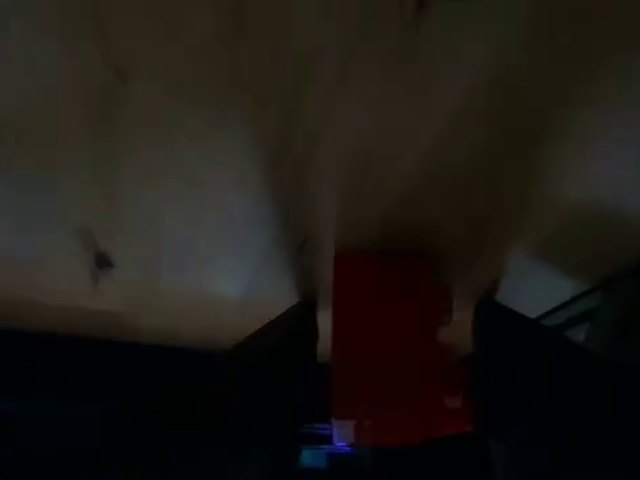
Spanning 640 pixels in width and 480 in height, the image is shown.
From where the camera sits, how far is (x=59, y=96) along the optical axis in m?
0.06

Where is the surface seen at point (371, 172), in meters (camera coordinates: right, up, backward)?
(0.008, 0.011, -0.069)

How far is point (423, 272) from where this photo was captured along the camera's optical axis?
0.271ft

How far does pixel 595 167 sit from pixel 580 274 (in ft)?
0.12

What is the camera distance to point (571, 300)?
101mm

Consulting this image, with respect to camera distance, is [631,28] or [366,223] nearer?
[631,28]

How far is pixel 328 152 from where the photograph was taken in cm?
6.6

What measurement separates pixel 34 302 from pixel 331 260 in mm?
82

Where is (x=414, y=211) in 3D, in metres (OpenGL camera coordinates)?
(0.017, 0.005, -0.076)

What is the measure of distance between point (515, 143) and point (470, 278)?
0.137 feet

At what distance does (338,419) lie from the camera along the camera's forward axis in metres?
0.08

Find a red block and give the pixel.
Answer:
(384,348)

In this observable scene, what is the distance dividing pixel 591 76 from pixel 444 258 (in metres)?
0.04

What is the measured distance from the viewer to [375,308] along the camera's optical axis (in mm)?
80

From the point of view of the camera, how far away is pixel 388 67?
0.173 ft

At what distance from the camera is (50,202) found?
8.1 cm

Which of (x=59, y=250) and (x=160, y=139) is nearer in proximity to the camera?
(x=160, y=139)

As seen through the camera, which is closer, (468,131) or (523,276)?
(468,131)
